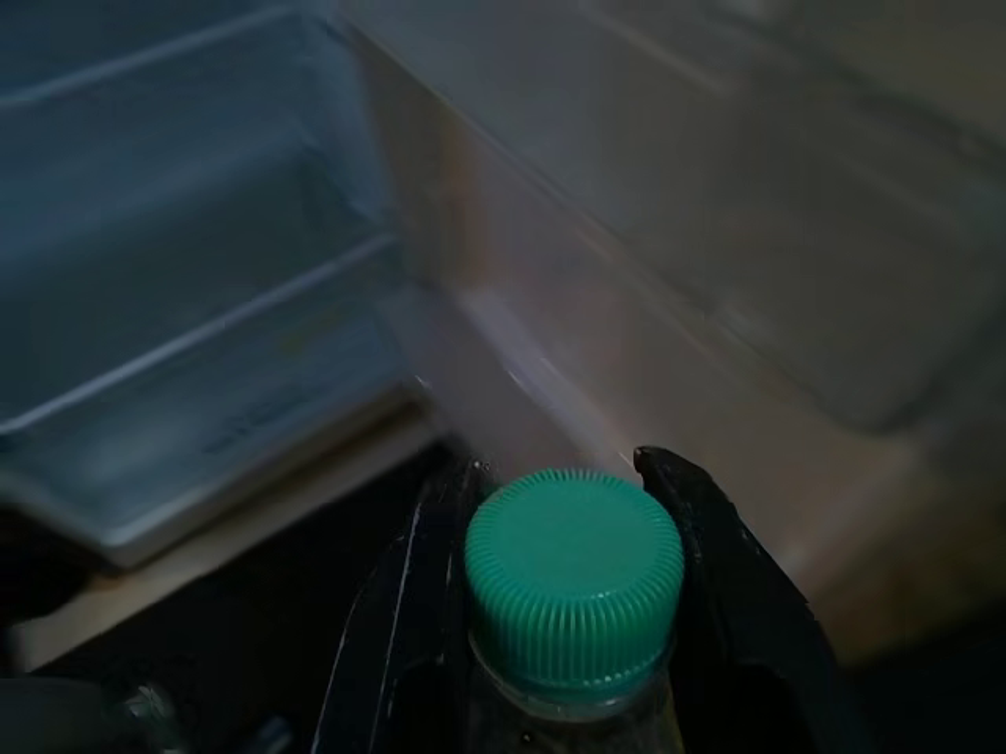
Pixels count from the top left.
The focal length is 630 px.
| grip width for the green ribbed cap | 1.0 inches. |
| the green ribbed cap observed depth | 2.9 inches. |
